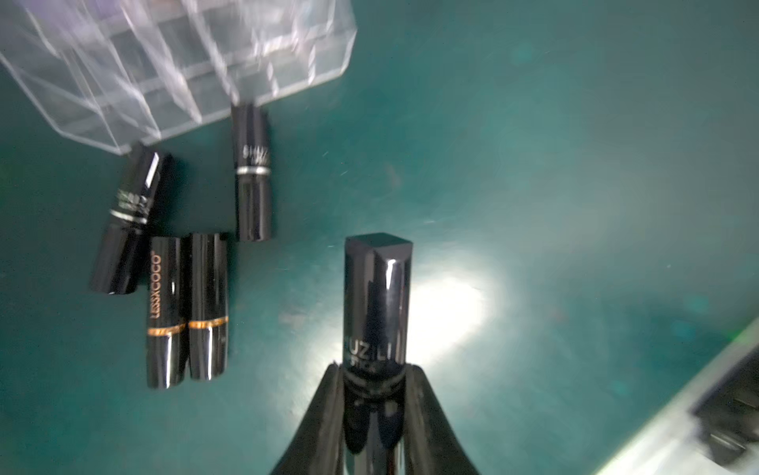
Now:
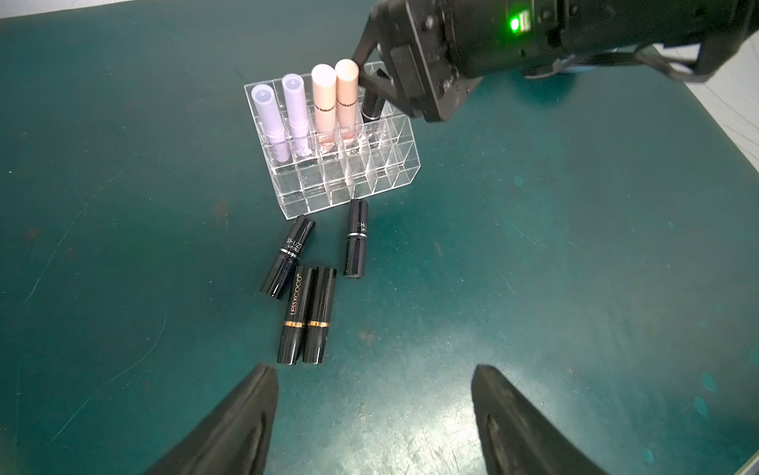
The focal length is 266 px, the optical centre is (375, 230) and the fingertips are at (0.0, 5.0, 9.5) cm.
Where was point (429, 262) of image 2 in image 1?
[379, 200]
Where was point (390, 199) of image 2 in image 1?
[312, 100]
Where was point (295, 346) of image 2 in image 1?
[171, 361]
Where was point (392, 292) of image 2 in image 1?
[326, 251]
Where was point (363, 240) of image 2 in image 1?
[263, 179]
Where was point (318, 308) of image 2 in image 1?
[200, 300]
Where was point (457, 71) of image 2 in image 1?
out of view
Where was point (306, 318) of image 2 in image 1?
[185, 315]
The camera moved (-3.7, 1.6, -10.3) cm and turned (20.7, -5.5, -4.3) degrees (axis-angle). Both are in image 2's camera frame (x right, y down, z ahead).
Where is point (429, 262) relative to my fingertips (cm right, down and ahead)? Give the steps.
Match in image 1: (379, 200)
Lens distortion: small, but non-square pixels can throw off triangulation
Depth by eye ≈ 28.2 cm
Right of the camera ≈ 5.7 cm
Down from the camera ≈ 3.1 cm
Offset = (right, down, depth) − fingertips = (5.7, 3.1, 28.2) − (0.0, 5.0, 9.5) = (5.7, -1.9, 18.7) cm
Between the fingers? no
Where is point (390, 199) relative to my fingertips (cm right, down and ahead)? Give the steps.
Match in image 1: (312, 100)
Lens distortion: small
Without the rotation = (312, 100) rotated by (-20.7, 5.5, 4.3) degrees = (349, 203)
Disparity in x = 349 − 390 = -41 px
Pixels from centre = 349 − 375 = -26 px
Depth = (focal length × move right − pixels from centre × move ahead) / disparity = (266 × (-3.7) − (-26) × (-10.3)) / (-41) = (-984.2 − 267.8) / (-41) = -1252 / (-41) = 30.5 cm
Right of the camera ≈ 1.8 cm
Down from the camera ≈ -3.3 cm
Offset = (right, down, depth) − fingertips = (1.8, -3.3, 30.5) − (0.0, 5.0, 9.5) = (1.8, -8.3, 21.0) cm
Between the fingers? no
